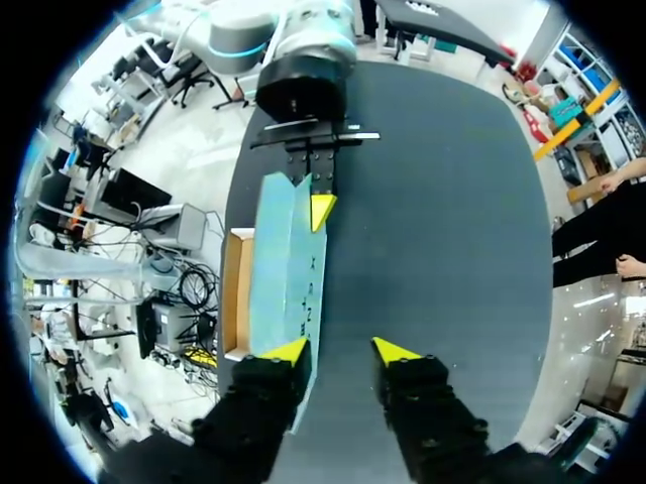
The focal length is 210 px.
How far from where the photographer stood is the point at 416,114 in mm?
353

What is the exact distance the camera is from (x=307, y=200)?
0.592 ft

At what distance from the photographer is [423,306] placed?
306 mm

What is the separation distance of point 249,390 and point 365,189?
1.068ft

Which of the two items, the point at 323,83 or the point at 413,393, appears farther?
the point at 323,83

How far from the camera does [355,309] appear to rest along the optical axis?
1.021 ft

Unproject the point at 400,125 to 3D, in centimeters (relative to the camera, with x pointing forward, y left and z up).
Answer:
(35.0, -12.5, 26.6)

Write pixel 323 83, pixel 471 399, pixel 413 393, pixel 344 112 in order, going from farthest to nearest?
1. pixel 471 399
2. pixel 344 112
3. pixel 323 83
4. pixel 413 393

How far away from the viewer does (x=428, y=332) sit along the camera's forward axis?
30.0 cm

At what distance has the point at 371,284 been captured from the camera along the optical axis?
0.315 meters

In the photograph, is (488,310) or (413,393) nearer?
(413,393)

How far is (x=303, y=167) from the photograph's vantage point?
192 mm

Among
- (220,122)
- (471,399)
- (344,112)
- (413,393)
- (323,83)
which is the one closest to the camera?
(413,393)

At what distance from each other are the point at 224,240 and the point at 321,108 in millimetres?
282

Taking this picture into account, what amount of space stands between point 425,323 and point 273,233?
0.270 m

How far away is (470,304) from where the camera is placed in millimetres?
302

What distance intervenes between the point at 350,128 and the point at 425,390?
21.7 centimetres

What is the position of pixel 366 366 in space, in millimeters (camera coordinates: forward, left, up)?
(299, -46, -169)

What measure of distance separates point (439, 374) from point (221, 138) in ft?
5.894

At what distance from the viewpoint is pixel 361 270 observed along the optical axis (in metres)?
0.318

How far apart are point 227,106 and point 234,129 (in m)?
0.406

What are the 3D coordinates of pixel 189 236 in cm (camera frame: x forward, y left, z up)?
(91.3, 78.1, 11.5)

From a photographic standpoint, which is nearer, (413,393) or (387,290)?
(413,393)
